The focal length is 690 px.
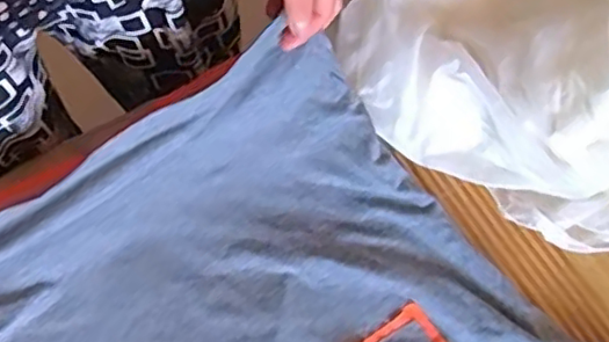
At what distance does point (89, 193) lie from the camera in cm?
51.1

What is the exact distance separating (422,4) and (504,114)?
0.13m

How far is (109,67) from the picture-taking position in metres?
0.63

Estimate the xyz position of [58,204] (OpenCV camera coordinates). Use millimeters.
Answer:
(-178, 24, 508)

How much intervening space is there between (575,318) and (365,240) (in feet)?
0.60

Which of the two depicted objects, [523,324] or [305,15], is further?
[523,324]

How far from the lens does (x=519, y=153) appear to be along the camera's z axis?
1.678 feet

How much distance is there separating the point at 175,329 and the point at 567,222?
1.030 feet

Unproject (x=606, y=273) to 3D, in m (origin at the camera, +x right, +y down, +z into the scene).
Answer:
(0.244, 0.082, 0.552)

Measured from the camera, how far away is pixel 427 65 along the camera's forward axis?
0.53m

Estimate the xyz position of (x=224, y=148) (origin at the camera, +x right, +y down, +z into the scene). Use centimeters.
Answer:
(-6.4, -1.8, 55.6)

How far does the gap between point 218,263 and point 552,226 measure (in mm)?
264

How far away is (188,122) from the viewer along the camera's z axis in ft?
1.72

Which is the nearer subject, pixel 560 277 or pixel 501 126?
pixel 501 126

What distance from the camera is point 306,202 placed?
0.56 metres

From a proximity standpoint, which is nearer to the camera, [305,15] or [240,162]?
[305,15]

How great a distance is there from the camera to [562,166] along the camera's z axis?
0.49m

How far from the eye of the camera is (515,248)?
57.1cm

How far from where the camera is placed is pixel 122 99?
703 mm

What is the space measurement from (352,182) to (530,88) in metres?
0.16

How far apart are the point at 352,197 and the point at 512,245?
140 millimetres
